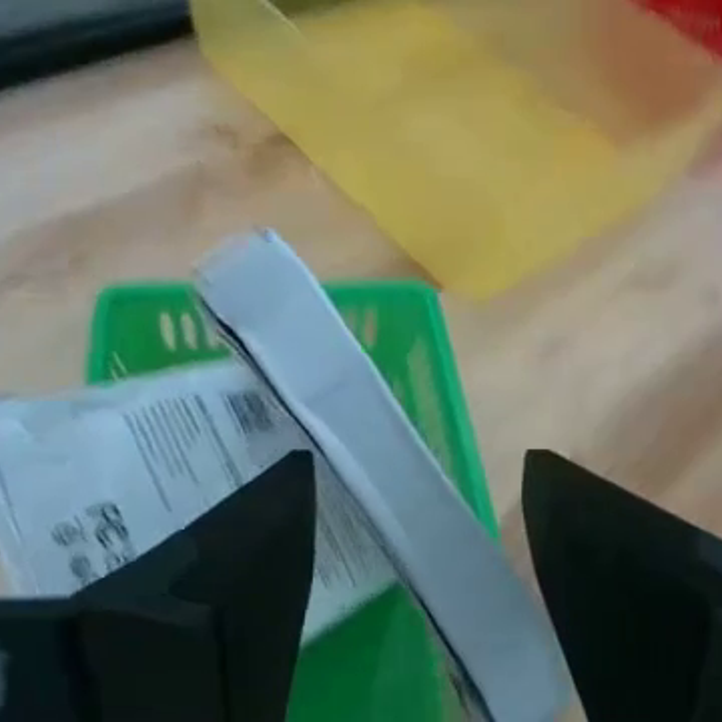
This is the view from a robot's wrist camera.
Gripper-to-white packet located at 362,482 alignment offset, please. In centimetres, please.
Answer:
1.1 to the left, 0.0 down
